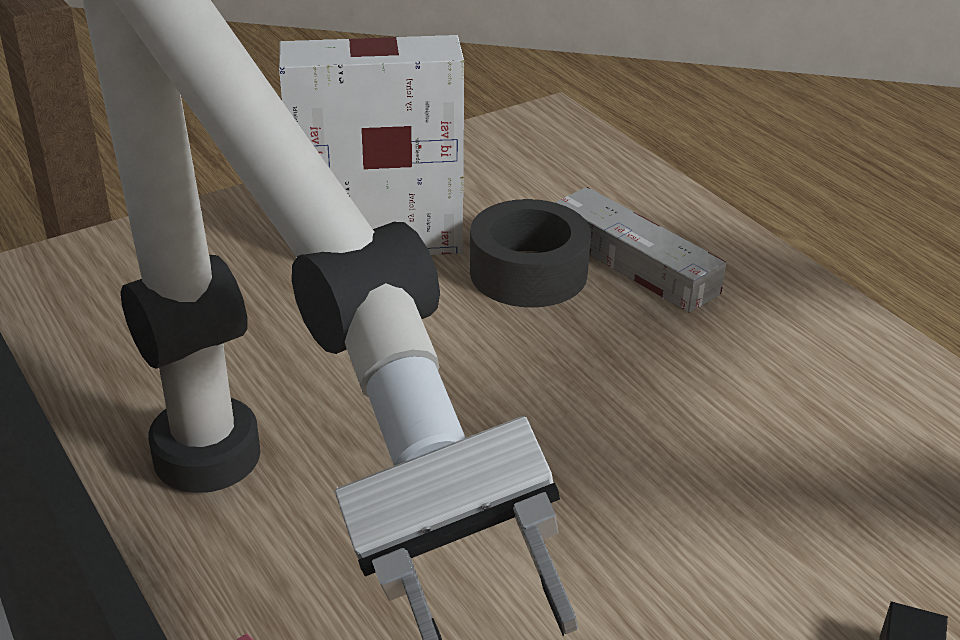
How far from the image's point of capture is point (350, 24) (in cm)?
352.1

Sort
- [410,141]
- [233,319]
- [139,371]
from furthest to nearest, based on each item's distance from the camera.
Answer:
[410,141] → [139,371] → [233,319]

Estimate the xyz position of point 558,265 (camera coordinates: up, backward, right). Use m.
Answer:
(0.049, -1.130, 0.071)

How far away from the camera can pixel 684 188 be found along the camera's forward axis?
1327 millimetres

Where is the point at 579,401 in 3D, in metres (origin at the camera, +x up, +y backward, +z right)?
(-0.068, -1.046, 0.083)

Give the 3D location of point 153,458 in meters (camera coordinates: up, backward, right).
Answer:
(-0.106, -0.954, -0.249)

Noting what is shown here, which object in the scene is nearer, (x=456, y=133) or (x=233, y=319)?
(x=233, y=319)

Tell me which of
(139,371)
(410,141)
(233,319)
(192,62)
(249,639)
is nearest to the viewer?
(192,62)

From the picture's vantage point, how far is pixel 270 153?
0.74 m

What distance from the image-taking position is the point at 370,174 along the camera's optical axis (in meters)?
1.16

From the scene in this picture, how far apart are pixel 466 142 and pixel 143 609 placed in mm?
886

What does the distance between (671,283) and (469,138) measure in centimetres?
36.3

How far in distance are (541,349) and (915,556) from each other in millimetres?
356

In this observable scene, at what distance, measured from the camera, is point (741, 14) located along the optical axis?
10.827ft

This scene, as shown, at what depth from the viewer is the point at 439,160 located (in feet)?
3.79

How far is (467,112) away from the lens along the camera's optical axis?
3.16m

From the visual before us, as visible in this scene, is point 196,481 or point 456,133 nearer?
point 196,481

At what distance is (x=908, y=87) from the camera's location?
3.31 meters

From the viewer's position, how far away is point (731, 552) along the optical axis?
0.91 metres

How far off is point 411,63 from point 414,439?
505mm

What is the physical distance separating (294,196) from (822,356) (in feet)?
1.82

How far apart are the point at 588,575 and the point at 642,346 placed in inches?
10.82
